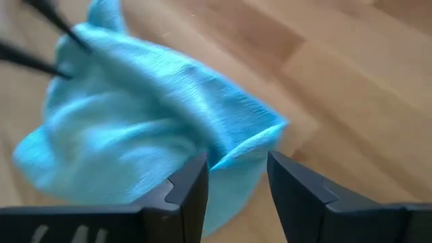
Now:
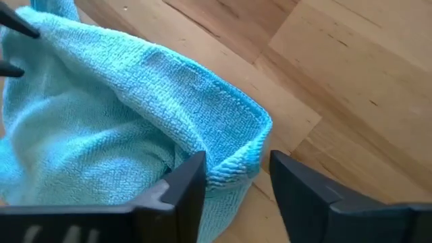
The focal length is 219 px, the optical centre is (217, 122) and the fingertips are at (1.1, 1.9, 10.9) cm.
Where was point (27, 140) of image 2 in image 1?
[66, 130]
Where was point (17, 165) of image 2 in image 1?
[50, 152]
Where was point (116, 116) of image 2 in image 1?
[152, 113]
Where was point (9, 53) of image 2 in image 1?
[60, 59]
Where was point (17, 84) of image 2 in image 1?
[64, 84]
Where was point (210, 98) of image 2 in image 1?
[233, 105]
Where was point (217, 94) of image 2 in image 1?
[239, 102]
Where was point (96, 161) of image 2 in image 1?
[131, 149]
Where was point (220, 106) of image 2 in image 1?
[241, 111]
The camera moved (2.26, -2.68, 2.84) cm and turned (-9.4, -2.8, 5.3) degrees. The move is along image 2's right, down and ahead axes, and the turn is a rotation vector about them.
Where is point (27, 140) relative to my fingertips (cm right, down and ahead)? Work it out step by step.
Same point in image 1: (66, 130)
Lens distortion: small
With the camera's turn undone = (66, 130) rotated by (9.4, 2.8, -5.3) degrees = (81, 107)
Shift in x = 81 - 27 = 54 px
Pixels from centre = 81 - 217 = -136 px
Depth = (focal length × move right - pixels from centre × move ahead) / shift = (219 × 2.26 - (-136) × 2.84) / 54 = (494.94 - (-386.24)) / 54 = 881.18 / 54 = 16.3 cm
Right of the camera ≈ -14.3 cm
Down from the camera ≈ 1.3 cm
From the fingertips = (right, down, depth) - fingertips = (-14.3, 1.3, 16.3) - (1.1, 1.9, 10.9) = (-15.4, -0.6, 5.4) cm
Between the fingers? no
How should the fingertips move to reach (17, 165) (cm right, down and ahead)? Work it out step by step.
Same point in image 1: (50, 152)
Lens distortion: small
With the camera's turn undone = (50, 152) rotated by (9.4, 2.8, -5.3) degrees = (70, 130)
Shift in x = 70 - 17 = 53 px
Pixels from centre = 70 - 217 = -147 px
Depth = (focal length × move right - pixels from centre × move ahead) / shift = (219 × 2.26 - (-147) × 2.84) / 53 = (494.94 - (-417.48)) / 53 = 912.42 / 53 = 17.2 cm
Right of the camera ≈ -15.9 cm
Down from the camera ≈ 3.4 cm
From the fingertips = (right, down, depth) - fingertips = (-15.9, 3.4, 17.2) - (1.1, 1.9, 10.9) = (-17.0, 1.5, 6.3) cm
Between the fingers? no
